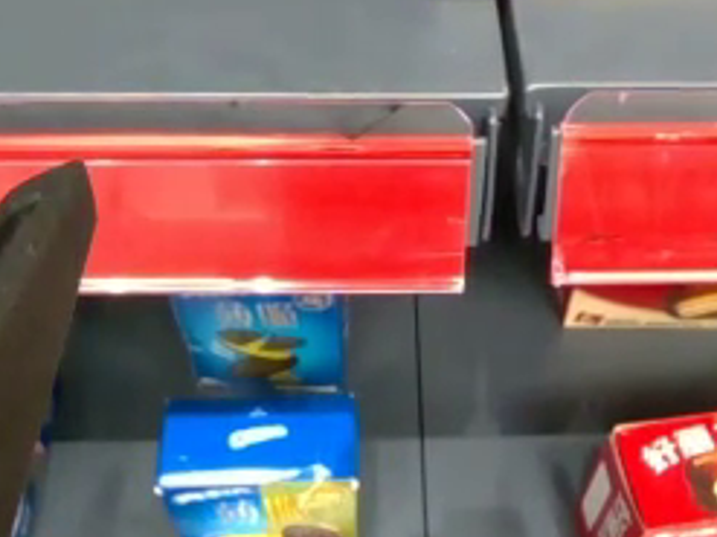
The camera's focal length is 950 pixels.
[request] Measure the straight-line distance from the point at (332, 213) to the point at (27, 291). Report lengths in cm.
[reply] 11.9 centimetres.
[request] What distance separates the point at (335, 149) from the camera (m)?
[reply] 0.208 metres.
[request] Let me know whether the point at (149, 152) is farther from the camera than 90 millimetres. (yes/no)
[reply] Yes.
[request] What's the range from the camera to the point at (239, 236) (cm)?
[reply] 22.3 centimetres.
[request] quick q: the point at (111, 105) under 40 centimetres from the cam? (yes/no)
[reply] Yes.
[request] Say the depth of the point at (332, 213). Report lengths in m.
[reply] 0.218 metres.
